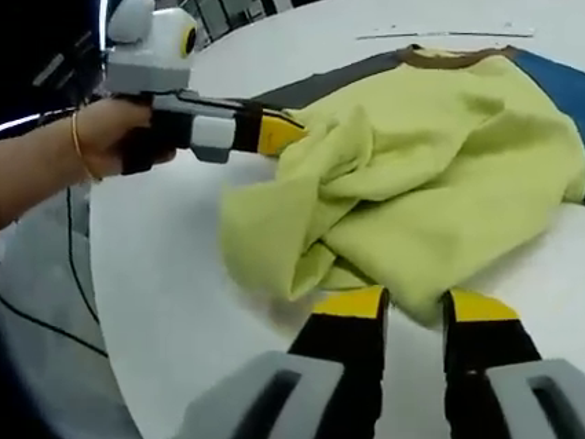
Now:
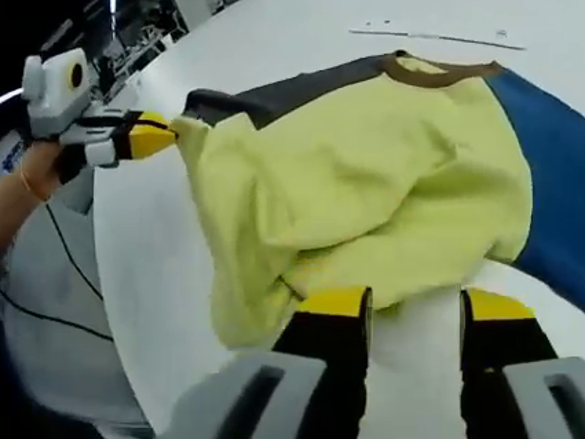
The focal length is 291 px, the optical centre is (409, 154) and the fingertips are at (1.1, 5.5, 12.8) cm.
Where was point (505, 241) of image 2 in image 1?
[571, 184]
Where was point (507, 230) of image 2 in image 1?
[569, 173]
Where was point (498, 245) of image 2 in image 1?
[568, 188]
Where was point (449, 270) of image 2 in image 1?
[524, 215]
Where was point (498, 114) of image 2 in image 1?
[527, 81]
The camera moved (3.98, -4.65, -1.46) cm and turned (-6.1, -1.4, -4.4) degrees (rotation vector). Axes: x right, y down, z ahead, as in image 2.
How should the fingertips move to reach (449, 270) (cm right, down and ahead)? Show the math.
Match in image 1: (524, 215)
Lens distortion: small
Without the rotation = (524, 215) rotated by (6.1, 1.4, 4.4) degrees = (526, 192)
Shift in y = 192 − 270 = -78 px
Pixels from centre = 192 − 154 = 38 px
Depth = (focal length × move down − pixels from centre × move ahead) / shift = (291 × (-4.65) − 38 × (-1.46)) / (-78) = (-1353.15 − (-55.48)) / (-78) = -1297.67 / (-78) = 16.6 cm
Right of the camera ≈ 2.4 cm
Down from the camera ≈ 7.0 cm
Offset = (right, down, depth) − fingertips = (2.4, 7.0, 16.6) − (1.1, 5.5, 12.8) = (1.3, 1.5, 3.8) cm
Between the fingers? no
